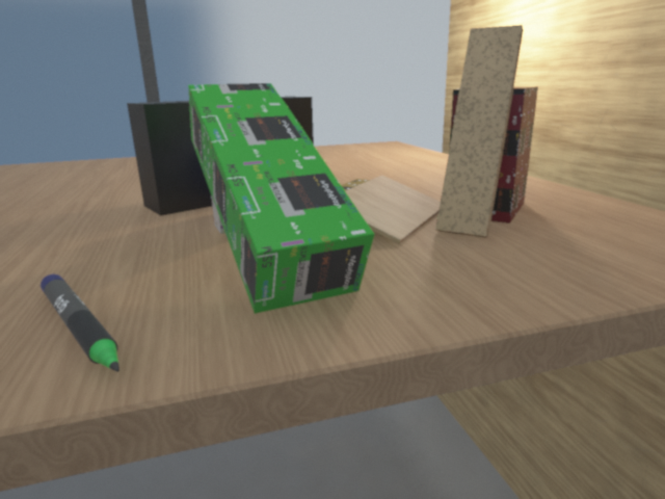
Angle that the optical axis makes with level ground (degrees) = 20
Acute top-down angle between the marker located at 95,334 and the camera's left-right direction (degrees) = 49
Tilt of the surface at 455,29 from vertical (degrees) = 0
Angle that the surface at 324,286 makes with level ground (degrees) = 66
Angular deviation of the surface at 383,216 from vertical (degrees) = 71
